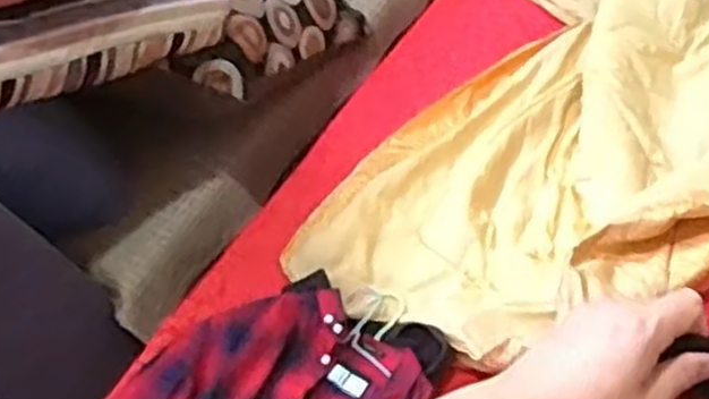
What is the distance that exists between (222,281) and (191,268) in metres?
0.285

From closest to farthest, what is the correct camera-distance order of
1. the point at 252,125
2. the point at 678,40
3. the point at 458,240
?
the point at 458,240 < the point at 678,40 < the point at 252,125

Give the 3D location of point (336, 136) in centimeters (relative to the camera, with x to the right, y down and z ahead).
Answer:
(-2.9, -11.9, 161.3)

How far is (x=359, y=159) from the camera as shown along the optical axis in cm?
158.0

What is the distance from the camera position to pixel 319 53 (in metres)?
1.801

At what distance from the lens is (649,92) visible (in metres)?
1.483

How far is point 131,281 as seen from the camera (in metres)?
1.625

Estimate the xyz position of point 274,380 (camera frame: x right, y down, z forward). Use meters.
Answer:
(-0.104, 0.250, 1.237)

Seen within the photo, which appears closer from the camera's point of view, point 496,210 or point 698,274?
point 698,274

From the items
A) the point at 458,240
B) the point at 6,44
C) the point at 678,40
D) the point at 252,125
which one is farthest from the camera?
the point at 252,125

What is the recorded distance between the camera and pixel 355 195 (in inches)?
57.07

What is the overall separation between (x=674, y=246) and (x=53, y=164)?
0.961 meters

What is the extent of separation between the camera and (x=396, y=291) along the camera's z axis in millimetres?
1338

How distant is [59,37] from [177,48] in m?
0.187

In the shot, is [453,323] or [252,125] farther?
[252,125]

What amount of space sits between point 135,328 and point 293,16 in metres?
0.623

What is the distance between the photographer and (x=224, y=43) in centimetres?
140.9

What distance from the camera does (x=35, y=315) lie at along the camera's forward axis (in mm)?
1479

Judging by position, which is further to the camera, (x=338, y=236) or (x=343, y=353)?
(x=338, y=236)

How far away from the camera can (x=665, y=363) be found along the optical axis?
48.7cm

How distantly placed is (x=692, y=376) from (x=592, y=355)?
69mm

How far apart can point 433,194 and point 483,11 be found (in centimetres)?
54.5

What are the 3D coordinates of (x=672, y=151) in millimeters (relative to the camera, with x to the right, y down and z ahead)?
(553, -82, 1394)
